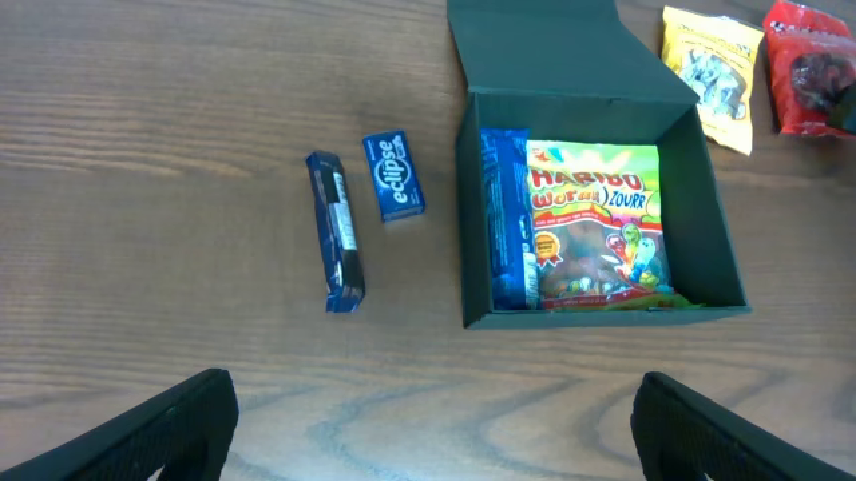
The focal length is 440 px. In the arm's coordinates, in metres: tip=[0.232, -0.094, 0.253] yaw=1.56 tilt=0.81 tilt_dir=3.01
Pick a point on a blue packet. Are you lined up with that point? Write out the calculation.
Blue packet: pixel (337, 239)
Where the gripper would land if lowered straight down: (387, 395)
Offset right in the image ~ -0.045 m
Offset up in the image ~ 0.118 m
Image right, in the arm's axes = (cos(yaw), sin(yaw)) = (cos(1.56), sin(1.56)) = (0.011, 1.000)
Image up, in the arm's axes = (-sin(yaw), cos(yaw)) = (-1.000, 0.011)
Move = offset right * image right + offset up * image up = -0.045 * (0.011, 1.000) + 0.118 * (-1.000, 0.011) = (-0.118, -0.044) m
Target = tip + move = (0.232, -0.094) + (-0.118, -0.044) = (0.114, -0.138) m
Length of the move = sqrt((-0.118)**2 + (-0.044)**2) = 0.126 m
Lined up (within 0.02 m)? 0.126 >= 0.02, so no
